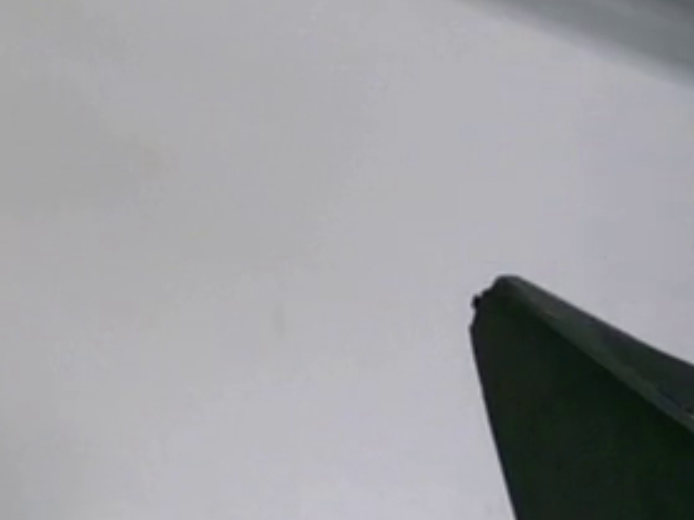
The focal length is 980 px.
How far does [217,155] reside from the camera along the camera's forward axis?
47.7 centimetres

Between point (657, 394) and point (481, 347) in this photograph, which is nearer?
point (657, 394)

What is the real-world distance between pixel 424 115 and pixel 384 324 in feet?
0.39

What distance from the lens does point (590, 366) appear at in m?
0.11

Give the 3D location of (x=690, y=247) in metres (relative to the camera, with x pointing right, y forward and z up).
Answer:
(0.170, 0.524, 0.008)

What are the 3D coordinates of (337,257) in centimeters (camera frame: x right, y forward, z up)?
(-0.7, 47.2, 0.2)

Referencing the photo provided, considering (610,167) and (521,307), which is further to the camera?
(610,167)

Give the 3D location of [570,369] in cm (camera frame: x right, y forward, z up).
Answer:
(2.5, 11.9, -1.2)

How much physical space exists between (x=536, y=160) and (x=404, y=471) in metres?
0.18

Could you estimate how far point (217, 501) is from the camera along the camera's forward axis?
415 mm

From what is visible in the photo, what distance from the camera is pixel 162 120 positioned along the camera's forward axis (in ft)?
1.56

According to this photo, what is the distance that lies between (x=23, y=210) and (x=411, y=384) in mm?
197

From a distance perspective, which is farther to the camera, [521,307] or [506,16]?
[506,16]

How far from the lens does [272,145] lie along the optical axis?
0.49 meters

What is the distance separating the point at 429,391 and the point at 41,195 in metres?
0.20

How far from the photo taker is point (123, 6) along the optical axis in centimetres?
49.7

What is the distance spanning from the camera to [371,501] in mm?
433

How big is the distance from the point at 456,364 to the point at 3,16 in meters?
0.29

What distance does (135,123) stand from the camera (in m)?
0.47

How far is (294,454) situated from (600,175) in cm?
22.3

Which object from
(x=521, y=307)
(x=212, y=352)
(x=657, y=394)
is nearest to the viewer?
(x=657, y=394)

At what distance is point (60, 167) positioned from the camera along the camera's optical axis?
454mm

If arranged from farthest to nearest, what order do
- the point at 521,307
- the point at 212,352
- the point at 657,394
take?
1. the point at 212,352
2. the point at 521,307
3. the point at 657,394
